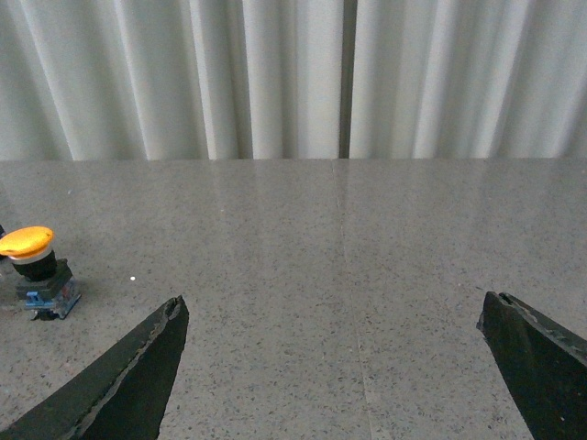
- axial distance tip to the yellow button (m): 0.165
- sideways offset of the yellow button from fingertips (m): left by 0.220
